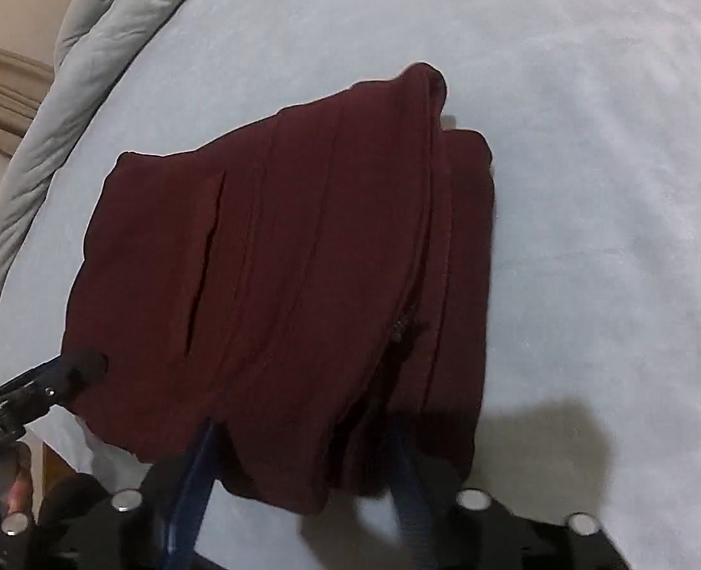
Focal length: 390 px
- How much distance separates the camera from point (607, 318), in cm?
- Around 13.9 cm.
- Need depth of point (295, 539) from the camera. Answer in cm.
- Its depth is about 18.5 cm.
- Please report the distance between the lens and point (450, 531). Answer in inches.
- The camera is 2.6 in from point (450, 531).
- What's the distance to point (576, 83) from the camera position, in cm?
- 16.8 cm, roughly.
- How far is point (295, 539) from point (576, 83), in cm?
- Around 29.9 cm.
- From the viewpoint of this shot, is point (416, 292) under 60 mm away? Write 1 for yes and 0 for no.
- 0
